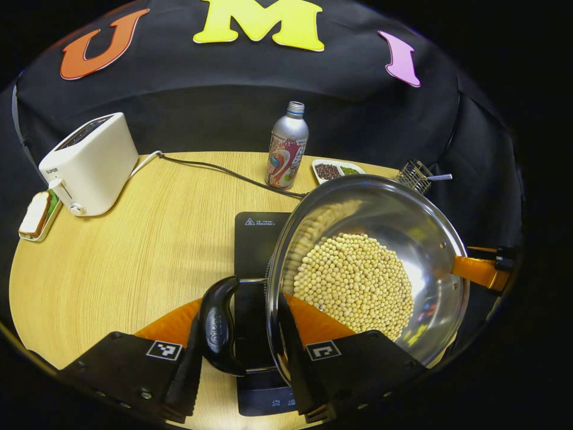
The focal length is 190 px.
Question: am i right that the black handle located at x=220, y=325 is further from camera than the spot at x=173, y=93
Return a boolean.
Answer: false

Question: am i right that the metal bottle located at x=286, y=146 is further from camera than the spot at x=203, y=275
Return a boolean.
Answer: true

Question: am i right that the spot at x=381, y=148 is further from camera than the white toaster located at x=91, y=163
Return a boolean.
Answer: true

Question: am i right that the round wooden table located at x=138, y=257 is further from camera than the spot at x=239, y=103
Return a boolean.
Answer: false

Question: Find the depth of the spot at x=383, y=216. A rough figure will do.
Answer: 21 cm

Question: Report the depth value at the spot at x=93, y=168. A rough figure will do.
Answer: 17 cm

